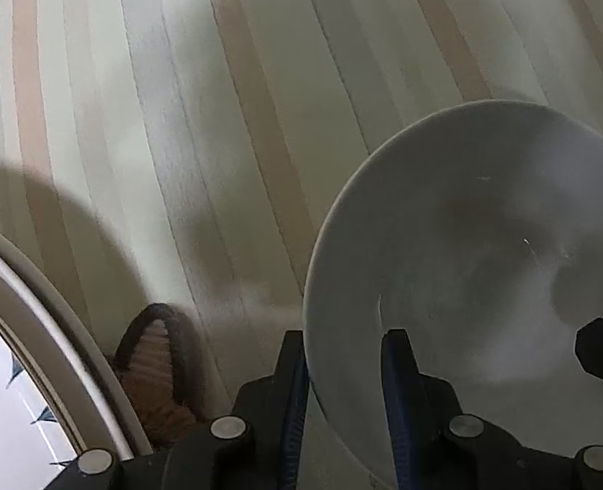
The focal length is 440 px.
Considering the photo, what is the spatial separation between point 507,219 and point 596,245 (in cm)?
3.1

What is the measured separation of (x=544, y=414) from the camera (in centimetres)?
12.3

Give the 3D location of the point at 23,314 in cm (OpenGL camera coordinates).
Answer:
(-8.4, -2.2, -11.2)

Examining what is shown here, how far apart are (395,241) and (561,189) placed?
5.3cm

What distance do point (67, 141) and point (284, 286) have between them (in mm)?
101

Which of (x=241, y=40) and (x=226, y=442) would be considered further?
(x=241, y=40)

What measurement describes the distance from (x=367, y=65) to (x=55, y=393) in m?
0.15

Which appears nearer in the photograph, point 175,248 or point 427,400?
point 427,400

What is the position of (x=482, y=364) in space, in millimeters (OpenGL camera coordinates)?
(61, -42, -138)

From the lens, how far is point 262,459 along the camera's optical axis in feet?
0.24

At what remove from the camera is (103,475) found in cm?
6.3

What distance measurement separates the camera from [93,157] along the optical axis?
0.495 feet

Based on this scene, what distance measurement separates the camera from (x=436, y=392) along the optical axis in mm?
85

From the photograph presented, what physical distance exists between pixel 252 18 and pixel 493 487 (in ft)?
0.54

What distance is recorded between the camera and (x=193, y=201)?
0.496 feet

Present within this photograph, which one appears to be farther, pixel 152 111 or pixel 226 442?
pixel 152 111

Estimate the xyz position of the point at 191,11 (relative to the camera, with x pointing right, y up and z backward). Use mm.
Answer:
(-45, 91, -152)

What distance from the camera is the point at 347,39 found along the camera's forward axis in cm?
15.3

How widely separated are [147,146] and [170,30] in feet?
0.16

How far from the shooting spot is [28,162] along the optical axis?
15.0 cm

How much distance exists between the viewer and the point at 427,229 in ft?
0.43
